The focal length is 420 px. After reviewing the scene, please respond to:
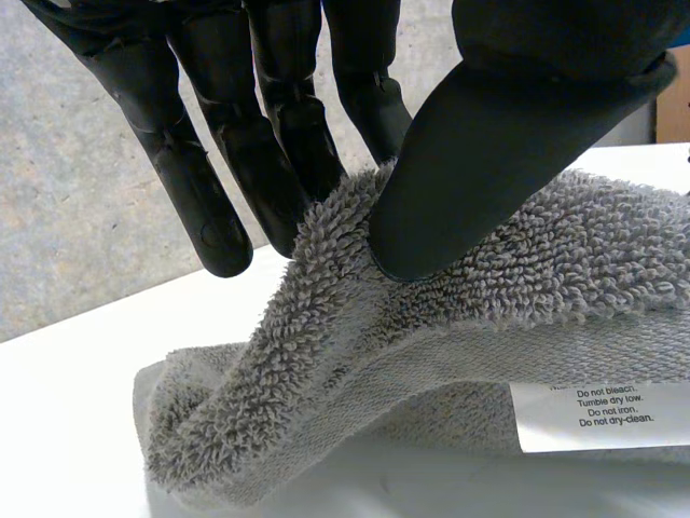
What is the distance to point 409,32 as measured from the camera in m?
0.763

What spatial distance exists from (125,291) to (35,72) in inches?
11.55

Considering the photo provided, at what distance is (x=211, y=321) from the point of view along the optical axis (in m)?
0.500

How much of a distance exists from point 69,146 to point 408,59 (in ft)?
1.866

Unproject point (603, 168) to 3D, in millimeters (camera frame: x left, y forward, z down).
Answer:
(-402, 656, -147)

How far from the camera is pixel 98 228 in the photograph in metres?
0.571

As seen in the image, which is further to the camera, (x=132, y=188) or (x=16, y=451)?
(x=132, y=188)

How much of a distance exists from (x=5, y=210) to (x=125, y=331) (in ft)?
0.694

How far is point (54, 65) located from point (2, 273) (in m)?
0.266

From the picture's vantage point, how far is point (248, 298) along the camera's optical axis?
0.536 meters

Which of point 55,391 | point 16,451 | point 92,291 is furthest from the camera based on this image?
point 92,291

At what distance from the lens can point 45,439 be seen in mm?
363

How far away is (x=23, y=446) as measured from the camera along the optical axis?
14.21 inches

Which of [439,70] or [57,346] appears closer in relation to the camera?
[57,346]

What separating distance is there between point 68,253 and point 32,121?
0.167 m

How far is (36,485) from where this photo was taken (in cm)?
32.1

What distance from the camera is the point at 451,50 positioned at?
0.818 metres

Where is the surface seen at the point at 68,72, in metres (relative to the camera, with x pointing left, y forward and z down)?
(0.347, 0.524, -0.237)

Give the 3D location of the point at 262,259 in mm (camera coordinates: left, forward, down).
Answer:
(126, 641, -5)

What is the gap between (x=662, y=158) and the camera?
25.28 inches

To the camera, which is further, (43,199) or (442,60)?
(442,60)

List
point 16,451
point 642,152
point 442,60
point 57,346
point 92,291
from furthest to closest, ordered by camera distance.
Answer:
point 442,60, point 642,152, point 92,291, point 57,346, point 16,451

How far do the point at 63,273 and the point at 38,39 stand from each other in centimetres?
28.8
